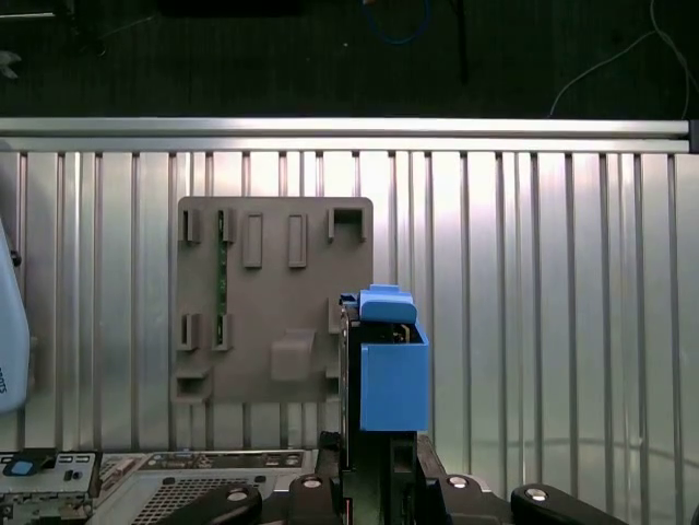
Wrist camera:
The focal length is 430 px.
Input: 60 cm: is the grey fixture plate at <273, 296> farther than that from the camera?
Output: no
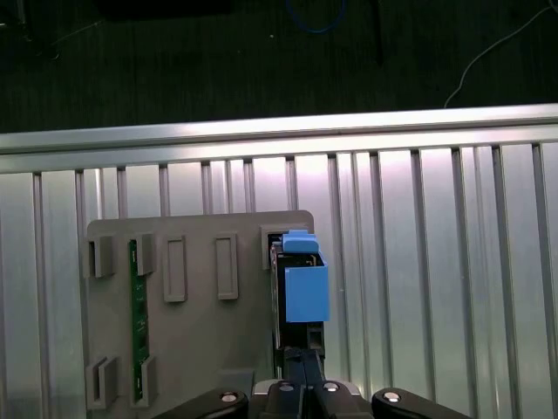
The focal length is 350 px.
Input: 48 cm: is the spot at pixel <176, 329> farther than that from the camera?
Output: no
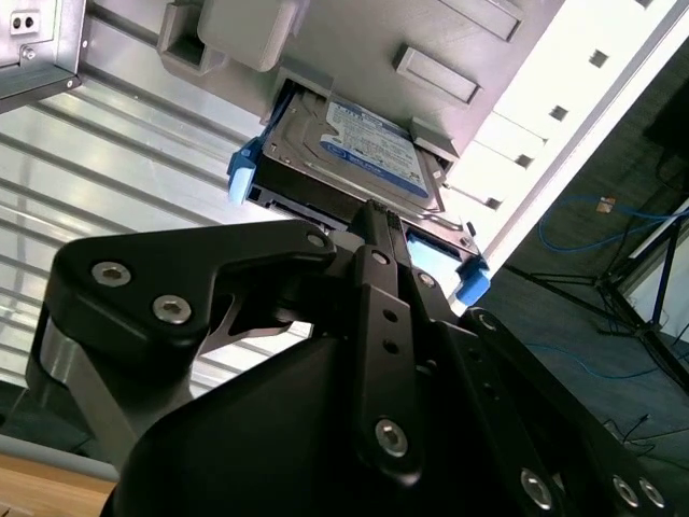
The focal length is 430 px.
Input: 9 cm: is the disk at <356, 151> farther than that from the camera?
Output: yes
